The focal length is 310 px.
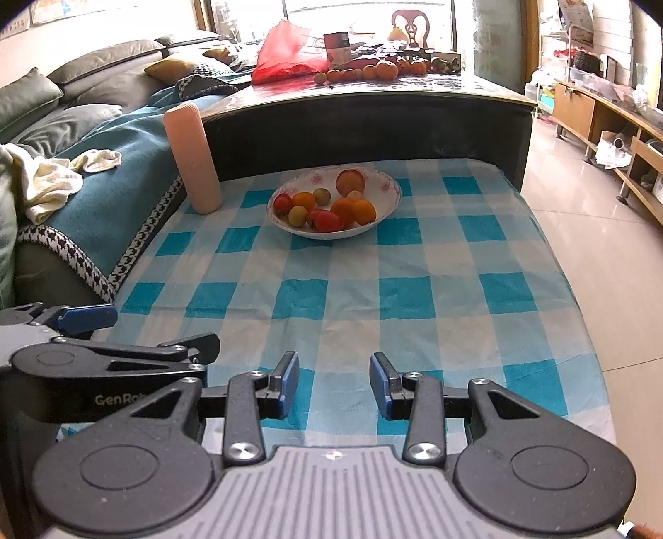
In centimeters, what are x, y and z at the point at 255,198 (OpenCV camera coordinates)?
(-13.0, -15.1, 49.3)

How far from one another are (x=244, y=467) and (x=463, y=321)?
264 millimetres

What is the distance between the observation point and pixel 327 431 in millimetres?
224

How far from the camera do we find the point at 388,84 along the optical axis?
1.484 ft

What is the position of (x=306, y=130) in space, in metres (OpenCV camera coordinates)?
(-0.045, -0.267, 0.473)

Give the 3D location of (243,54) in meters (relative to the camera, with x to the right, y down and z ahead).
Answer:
(-0.555, -1.453, 1.450)

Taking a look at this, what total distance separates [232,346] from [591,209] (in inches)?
51.51

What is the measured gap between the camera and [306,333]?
29.5cm

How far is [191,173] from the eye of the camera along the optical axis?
421 mm

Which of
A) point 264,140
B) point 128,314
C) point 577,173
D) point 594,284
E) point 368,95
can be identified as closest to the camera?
point 128,314

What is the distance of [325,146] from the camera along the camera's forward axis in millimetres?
495

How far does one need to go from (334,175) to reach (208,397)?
1.436ft

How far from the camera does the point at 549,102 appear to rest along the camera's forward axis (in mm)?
1426

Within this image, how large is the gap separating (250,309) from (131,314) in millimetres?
172

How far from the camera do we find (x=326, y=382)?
0.256 m

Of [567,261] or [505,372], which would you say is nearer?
[505,372]

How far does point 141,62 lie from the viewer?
39.88 inches

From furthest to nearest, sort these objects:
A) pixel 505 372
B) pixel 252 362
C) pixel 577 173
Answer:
pixel 577 173
pixel 252 362
pixel 505 372

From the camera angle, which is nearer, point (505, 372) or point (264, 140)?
point (505, 372)

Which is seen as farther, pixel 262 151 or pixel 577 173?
pixel 577 173

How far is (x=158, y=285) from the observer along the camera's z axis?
0.370 metres

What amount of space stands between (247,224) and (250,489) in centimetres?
43.1

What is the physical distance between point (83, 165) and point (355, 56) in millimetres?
688
